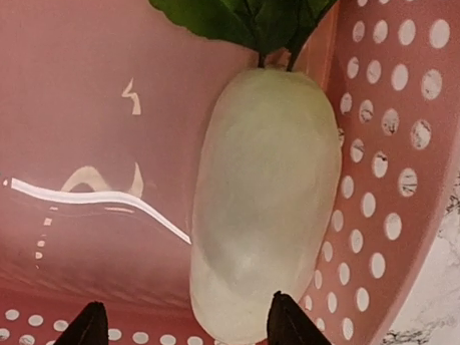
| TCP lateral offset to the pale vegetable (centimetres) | 2.7 to the right |
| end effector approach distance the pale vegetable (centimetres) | 2.6 |
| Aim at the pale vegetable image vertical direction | up |
